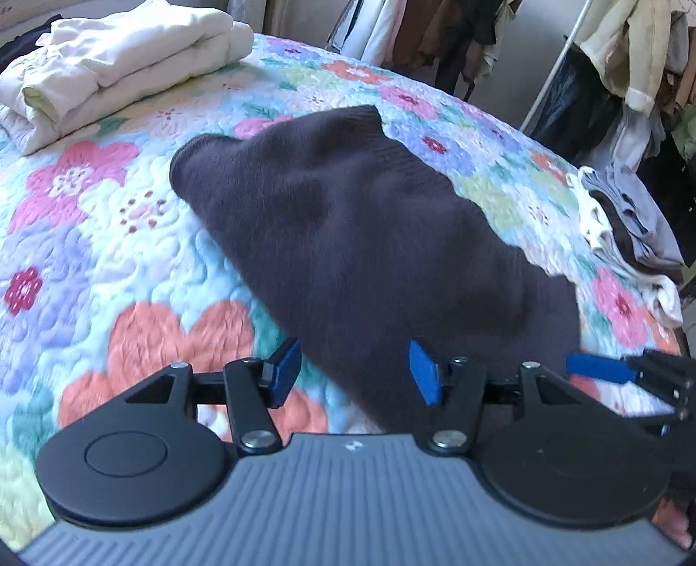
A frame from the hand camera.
The z-distance from the camera to the surface at column 514, row 393 is 8.3 centimeters.
The surface at column 124, row 336 sits 17.8 centimeters from the camera.
The estimated depth of the surface at column 506, row 155 from the camera is 62.9 centimeters.
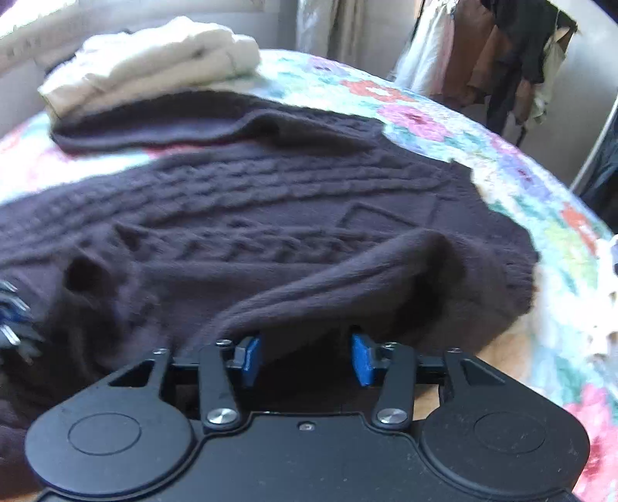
The z-distance from the camera to the surface at column 332, row 39 is 100.8 centimeters.
The surface at column 189, row 241 sits 20.5 centimeters from the camera.
The estimated depth of the surface at column 383, row 27 from the camera is 97.9 centimeters.
